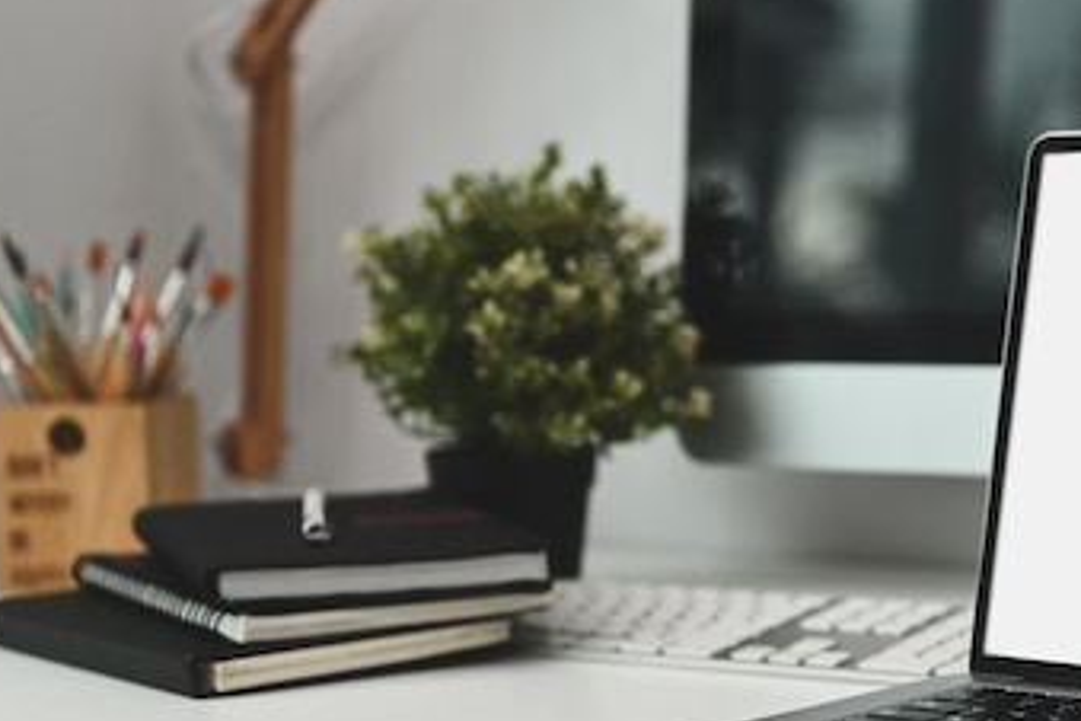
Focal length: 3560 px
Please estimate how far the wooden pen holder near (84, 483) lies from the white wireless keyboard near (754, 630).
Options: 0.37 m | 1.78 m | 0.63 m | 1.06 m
0.37 m

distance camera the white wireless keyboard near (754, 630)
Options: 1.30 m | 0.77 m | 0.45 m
1.30 m

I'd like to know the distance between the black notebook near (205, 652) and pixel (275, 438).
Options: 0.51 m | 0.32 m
0.51 m

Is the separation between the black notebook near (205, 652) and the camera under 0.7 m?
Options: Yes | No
No

